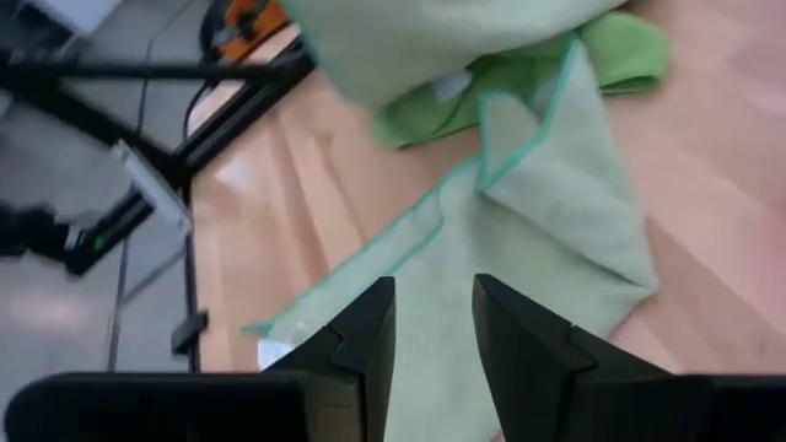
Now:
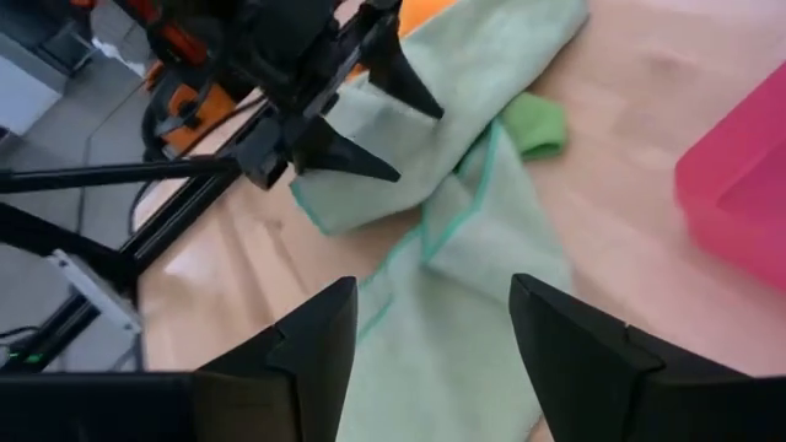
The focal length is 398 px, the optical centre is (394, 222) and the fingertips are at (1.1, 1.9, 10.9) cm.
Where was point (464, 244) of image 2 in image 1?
[525, 177]
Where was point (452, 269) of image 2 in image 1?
[510, 201]
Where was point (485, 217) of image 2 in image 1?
[550, 154]
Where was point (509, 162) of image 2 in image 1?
[583, 95]
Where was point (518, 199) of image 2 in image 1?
[591, 139]
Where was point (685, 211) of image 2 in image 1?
out of view
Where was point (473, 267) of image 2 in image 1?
[534, 201]
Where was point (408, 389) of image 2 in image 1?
[449, 317]
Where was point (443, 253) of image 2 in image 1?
[502, 184]
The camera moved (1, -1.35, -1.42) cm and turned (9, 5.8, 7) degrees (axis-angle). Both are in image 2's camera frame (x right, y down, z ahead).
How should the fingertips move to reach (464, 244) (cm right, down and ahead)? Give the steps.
Same point in image 1: (525, 177)
Lens distortion: small
With the camera's turn undone = (525, 177) rotated by (-9, -5.8, -7) degrees = (478, 227)
Shift in y = 227 − 244 = -17 px
Pixels from centre = 227 − 222 = 5 px
Depth = (focal length × move down − pixels from centre × move ahead) / shift = (398 × (-1.35) − 5 × (-1.42)) / (-17) = (-537.3 − (-7.1)) / (-17) = -530.2 / (-17) = 31.2 cm
Right of the camera = (x − centre x) × depth / focal length = (464 − 394) × 31.2 / 398 = 5.5 cm
Down from the camera = (y − centre y) × depth / focal length = (244 − 222) × 31.2 / 398 = 1.7 cm
From the fingertips = (right, down, depth) − fingertips = (5.5, 1.7, 31.2) − (1.1, 1.9, 10.9) = (4.4, -0.2, 20.3) cm
Between the fingers? no
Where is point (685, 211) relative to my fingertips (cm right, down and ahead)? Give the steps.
Same point in image 1: out of view, so can't triangulate
Depth by eye ≈ 22.6 cm
Right of the camera ≈ 16.8 cm
Down from the camera ≈ -0.6 cm
From the fingertips = (right, down, depth) − fingertips = (16.8, -0.6, 22.6) − (1.1, 1.9, 10.9) = (15.7, -2.5, 11.7) cm
Between the fingers? no
